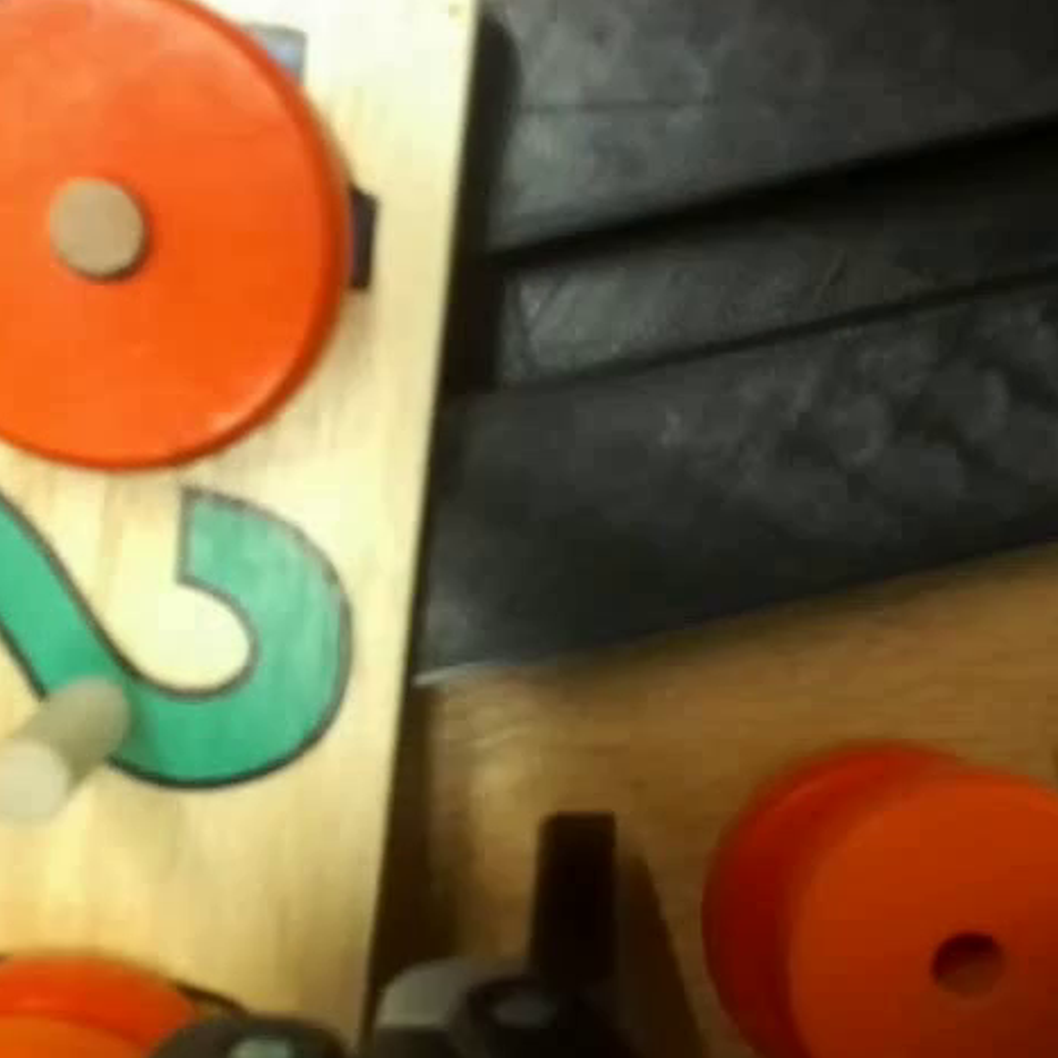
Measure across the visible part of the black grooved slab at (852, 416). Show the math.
Real span ≈ 2.4 cm
Endpoints: (833, 329), (889, 577)
Apparent span = √((889 − 833)² + (577 − 329)²) = 254 px
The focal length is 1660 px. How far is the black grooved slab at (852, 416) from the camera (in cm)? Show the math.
Depth = focal length × real span ÷ apparent span = 1660 × 2.4 ÷ 254 = 15.7 cm
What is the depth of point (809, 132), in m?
0.151
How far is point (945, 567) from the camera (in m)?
0.160
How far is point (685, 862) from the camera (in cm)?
17.9
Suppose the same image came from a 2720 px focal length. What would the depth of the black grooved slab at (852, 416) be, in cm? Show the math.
Depth = focal length × real span ÷ apparent span = 2720 × 2.4 ÷ 254 = 25.7 cm
